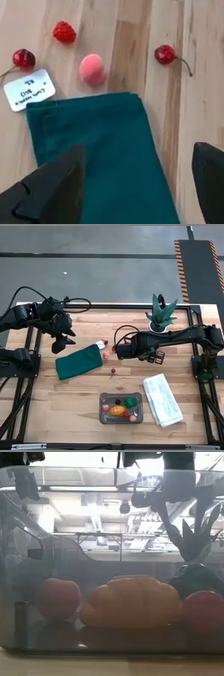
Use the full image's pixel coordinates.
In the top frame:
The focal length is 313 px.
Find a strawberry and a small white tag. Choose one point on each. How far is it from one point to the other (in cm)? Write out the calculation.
Strawberry: pixel (63, 32), depth ≈ 35.3 cm
Small white tag: pixel (29, 89), depth ≈ 34.0 cm
Offset in the image plane ≈ 7.4 cm
Depth offset = 35.3 - 34.0 = 1.3 cm
Total distance = √(offset in the image plane² + depth offset²) = √(7.4² + 1.3²) = 7.5 cm
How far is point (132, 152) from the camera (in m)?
0.33
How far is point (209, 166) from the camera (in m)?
0.09
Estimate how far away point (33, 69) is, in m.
0.35
